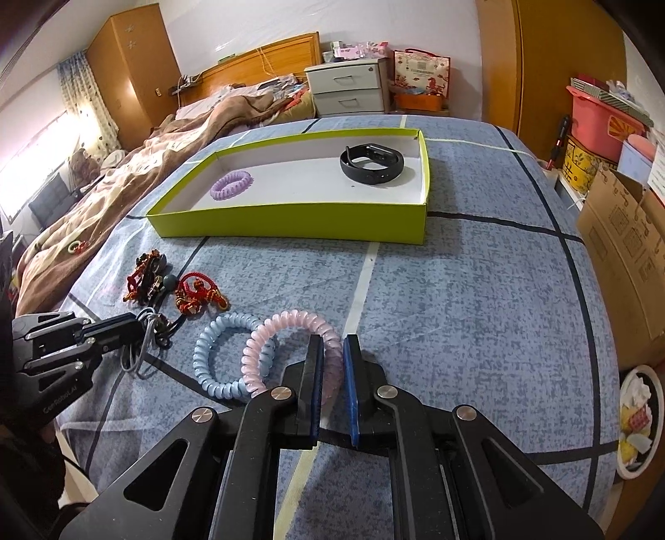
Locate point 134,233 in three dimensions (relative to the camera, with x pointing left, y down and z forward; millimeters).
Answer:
(268, -63, 269)

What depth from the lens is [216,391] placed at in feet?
0.39

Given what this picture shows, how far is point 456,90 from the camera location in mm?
1170

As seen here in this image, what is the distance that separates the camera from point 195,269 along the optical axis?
0.620 feet

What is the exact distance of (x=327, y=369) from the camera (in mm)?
117

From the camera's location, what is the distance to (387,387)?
0.08 m

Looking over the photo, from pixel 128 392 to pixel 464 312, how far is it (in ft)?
0.74

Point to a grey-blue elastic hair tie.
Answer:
(143, 344)

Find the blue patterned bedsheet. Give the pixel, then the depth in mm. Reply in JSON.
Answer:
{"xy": [477, 312], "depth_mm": 125}

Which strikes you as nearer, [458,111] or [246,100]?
[246,100]

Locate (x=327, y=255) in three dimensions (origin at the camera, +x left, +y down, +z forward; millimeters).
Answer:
(2, -16, 174)

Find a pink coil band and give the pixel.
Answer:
(287, 327)

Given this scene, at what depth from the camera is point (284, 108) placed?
1.07m

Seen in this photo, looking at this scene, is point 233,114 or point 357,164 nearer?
point 357,164

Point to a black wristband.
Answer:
(371, 163)

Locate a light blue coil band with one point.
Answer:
(224,361)

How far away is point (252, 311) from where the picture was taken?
0.512 feet

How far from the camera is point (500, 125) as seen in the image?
82.9cm

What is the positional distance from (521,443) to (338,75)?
145.6cm

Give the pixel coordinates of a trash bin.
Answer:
[636,420]

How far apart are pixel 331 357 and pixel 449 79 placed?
1.68 meters

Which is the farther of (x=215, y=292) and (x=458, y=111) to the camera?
(x=458, y=111)

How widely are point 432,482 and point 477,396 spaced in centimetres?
7.3
